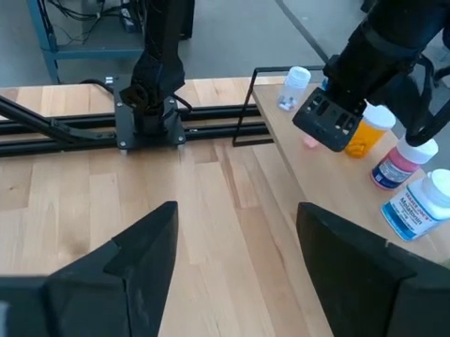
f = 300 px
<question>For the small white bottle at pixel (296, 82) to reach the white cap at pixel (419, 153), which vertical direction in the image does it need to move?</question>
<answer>down</answer>
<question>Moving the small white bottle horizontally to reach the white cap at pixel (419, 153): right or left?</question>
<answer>right</answer>
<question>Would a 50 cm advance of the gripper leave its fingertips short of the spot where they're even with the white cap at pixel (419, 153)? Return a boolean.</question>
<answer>false</answer>
